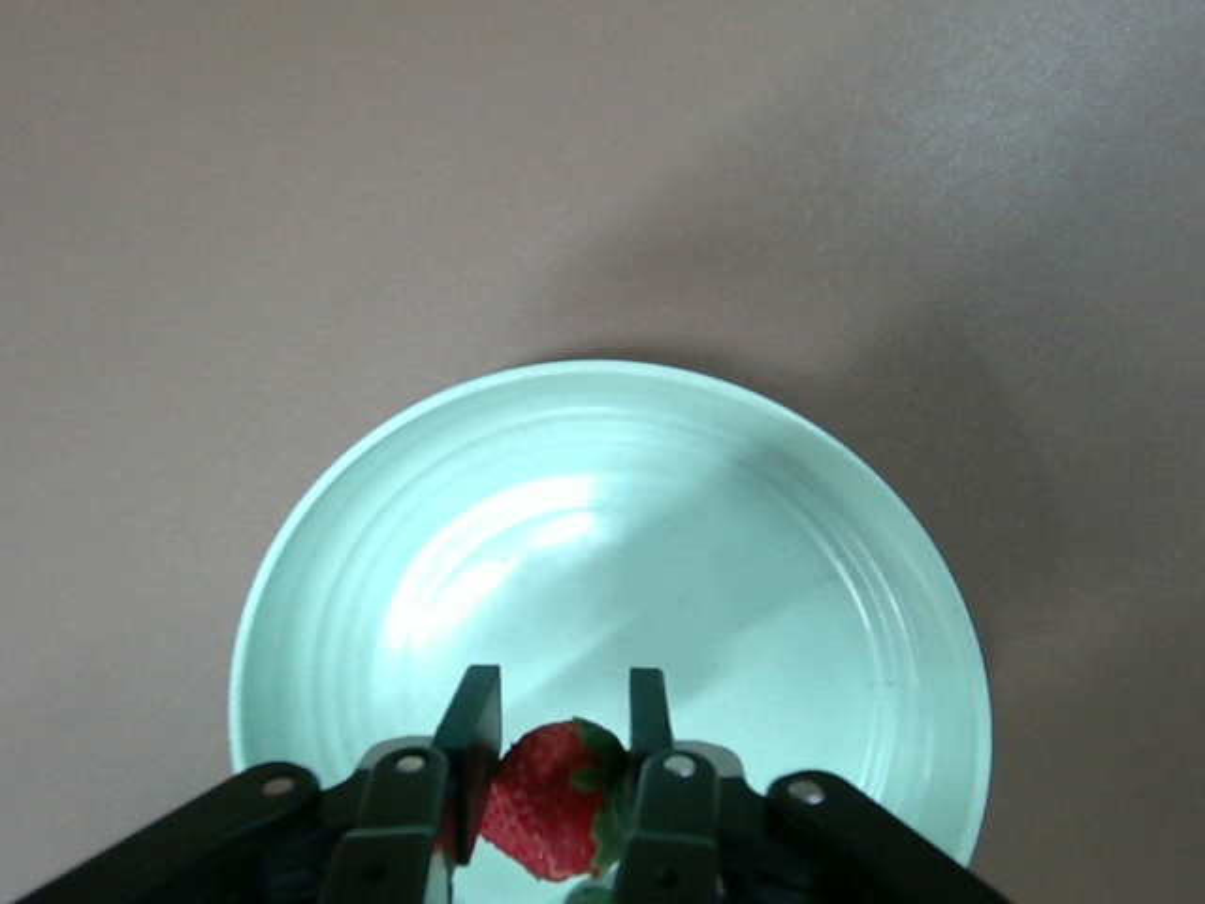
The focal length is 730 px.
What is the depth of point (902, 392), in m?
0.199
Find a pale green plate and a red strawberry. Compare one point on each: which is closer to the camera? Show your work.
Pale green plate: pixel (575, 522), depth ≈ 20.4 cm
Red strawberry: pixel (558, 814), depth ≈ 13.4 cm
Depths: 13.4 < 20.4
Answer: red strawberry
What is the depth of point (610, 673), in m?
0.208
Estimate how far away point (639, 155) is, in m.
0.198
